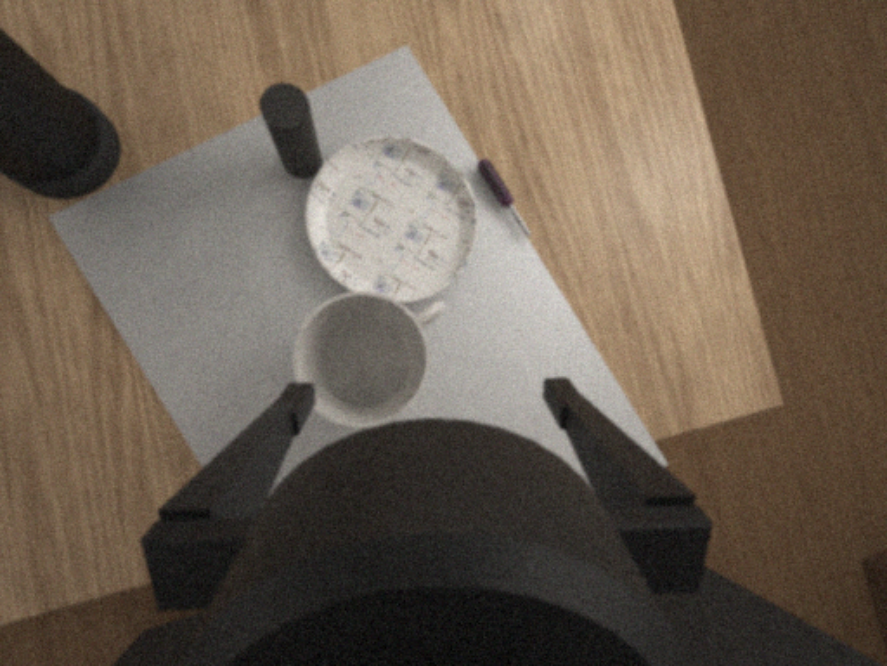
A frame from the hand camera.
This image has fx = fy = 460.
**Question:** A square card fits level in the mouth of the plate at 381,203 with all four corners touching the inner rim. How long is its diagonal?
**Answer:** Around 15 cm

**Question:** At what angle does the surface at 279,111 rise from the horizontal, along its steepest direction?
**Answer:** Around 0 degrees

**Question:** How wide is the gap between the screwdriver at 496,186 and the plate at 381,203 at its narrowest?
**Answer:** Around 2 cm

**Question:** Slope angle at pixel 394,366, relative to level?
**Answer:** Around 0 degrees

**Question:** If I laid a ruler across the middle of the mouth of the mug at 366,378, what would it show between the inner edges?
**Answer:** Around 9 cm

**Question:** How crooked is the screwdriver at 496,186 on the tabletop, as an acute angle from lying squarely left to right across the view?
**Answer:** Around 57 degrees

